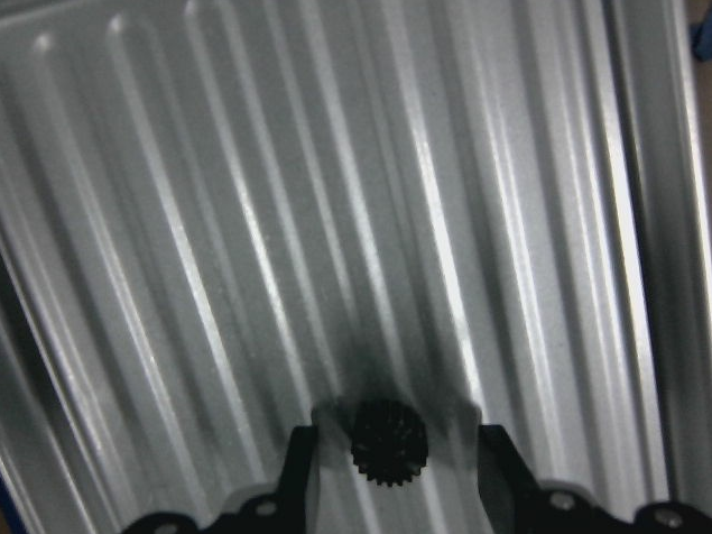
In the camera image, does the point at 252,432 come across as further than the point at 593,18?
Yes

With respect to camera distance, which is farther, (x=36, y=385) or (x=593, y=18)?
(x=36, y=385)

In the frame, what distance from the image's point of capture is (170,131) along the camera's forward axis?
13.6 cm

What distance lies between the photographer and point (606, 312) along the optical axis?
147 mm

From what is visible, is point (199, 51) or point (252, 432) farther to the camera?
point (252, 432)

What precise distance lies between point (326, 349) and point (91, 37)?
102 millimetres

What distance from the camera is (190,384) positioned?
0.152 m

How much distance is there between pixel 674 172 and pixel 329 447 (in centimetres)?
12.3

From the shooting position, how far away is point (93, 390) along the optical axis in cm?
15.2

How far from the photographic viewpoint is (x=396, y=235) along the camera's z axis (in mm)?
142

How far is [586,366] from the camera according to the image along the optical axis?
0.492 ft

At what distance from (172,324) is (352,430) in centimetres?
6.1

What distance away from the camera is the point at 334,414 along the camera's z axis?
0.154m

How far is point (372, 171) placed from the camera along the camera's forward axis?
0.138 meters

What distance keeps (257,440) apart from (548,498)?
84 mm

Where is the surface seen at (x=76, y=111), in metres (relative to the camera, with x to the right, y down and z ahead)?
(-0.072, -0.040, 0.135)

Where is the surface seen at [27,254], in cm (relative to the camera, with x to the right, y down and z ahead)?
(-9.0, -0.4, 14.3)

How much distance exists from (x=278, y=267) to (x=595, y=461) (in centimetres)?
11.2

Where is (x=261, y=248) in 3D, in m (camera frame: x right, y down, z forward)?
(-0.026, -0.005, 0.143)

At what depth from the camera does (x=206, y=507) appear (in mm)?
161

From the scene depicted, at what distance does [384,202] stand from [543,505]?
81 millimetres
